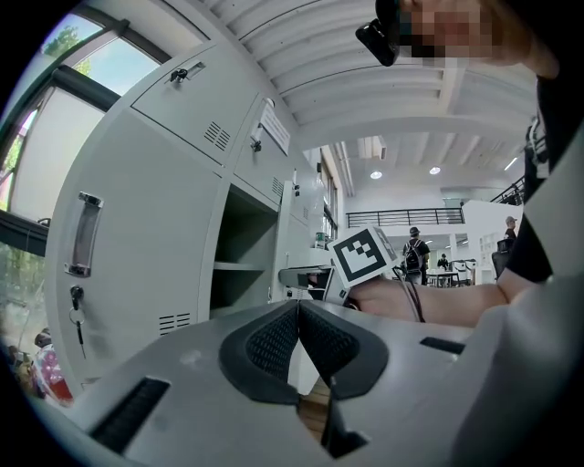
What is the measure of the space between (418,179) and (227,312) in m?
7.549

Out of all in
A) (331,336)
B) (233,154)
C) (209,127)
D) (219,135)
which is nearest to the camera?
(331,336)

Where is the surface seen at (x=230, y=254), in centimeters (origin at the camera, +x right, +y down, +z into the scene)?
(-32.0, 11.2, 64.9)

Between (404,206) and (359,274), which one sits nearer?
(359,274)

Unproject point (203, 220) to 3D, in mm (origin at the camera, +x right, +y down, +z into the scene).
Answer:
(-196, -27, 265)

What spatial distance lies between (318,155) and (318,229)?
7.868ft

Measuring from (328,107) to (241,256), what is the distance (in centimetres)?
182.1

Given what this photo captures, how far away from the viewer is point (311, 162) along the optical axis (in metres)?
2.323

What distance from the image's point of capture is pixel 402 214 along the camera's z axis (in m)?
5.152

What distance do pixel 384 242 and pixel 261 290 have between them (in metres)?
0.482

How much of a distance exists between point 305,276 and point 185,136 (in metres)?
0.372

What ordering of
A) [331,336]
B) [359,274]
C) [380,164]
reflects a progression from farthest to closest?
[380,164] → [359,274] → [331,336]

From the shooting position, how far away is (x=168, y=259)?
7.65 inches

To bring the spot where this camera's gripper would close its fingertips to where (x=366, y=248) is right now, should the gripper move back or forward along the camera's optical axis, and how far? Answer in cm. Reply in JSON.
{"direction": "forward", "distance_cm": 4.8}

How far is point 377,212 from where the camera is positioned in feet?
18.456

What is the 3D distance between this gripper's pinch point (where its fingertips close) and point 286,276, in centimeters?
14.1

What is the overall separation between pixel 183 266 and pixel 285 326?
0.249 meters

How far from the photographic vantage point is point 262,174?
45.1 cm

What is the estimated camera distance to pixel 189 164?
228 mm

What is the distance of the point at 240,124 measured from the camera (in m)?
0.347

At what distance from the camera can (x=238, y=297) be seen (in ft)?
1.844

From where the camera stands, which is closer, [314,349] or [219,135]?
[314,349]

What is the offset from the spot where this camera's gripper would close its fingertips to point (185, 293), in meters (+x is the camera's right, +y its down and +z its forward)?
(-0.222, 0.066, 0.107)

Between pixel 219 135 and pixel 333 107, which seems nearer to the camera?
pixel 219 135

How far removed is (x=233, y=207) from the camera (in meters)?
0.521

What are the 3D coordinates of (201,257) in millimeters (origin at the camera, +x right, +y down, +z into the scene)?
(-197, 53, 258)

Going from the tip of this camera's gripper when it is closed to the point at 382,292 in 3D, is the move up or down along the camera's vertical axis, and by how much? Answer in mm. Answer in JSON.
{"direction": "down", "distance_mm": 28}
